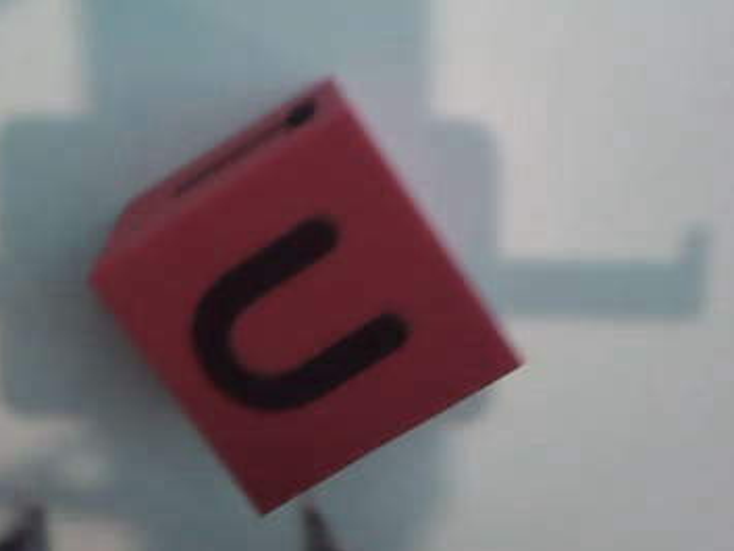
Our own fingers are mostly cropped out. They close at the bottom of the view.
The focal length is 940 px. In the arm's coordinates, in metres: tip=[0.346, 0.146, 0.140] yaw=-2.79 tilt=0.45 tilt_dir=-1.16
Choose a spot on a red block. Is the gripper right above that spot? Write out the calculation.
Red block: pixel (277, 277)
Going straight down, the gripper lands at: (219, 356)
Error right in the picture ≈ 0.009 m
Error up in the picture ≈ 0.014 m
Picture right, in the arm's axes = (cos(yaw), sin(yaw)) = (cos(-2.79), sin(-2.79)) = (-0.939, -0.344)
Picture up, in the arm's axes = (-sin(yaw), cos(yaw)) = (0.344, -0.939)
Move = error right × picture right + error up × picture up = 0.009 × (-0.939, -0.344) + 0.014 × (0.344, -0.939) = (-0.004, -0.016) m
Target = tip + move = (0.346, 0.146) + (-0.004, -0.016) = (0.342, 0.130) m
Distance to move = √((-0.004)² + (-0.016)²) = 0.016 m
Lined up (within 0.02 m)? 0.016 < 0.02, so yes
